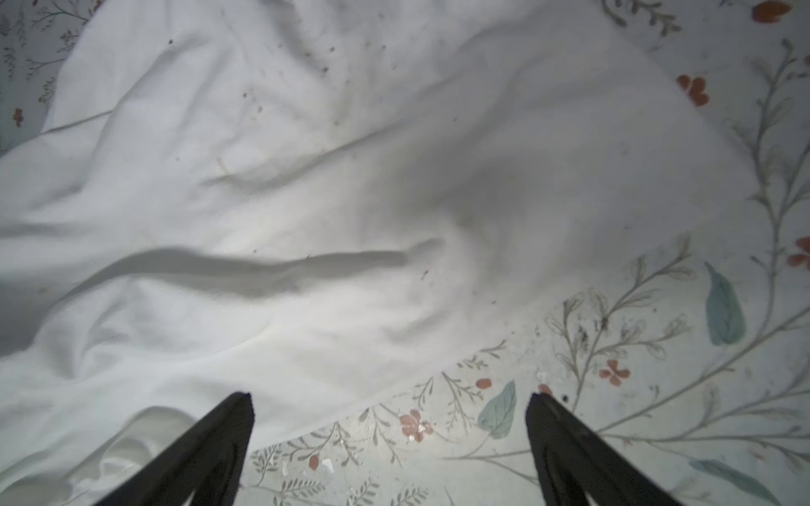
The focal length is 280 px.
sideways move to the cloth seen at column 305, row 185 (cm; positive means right): -5
Up/down to aim the jaws at the cloth (camera frame): up
jaw tips to the cloth forward along the gripper's pointing direction (cm): 12
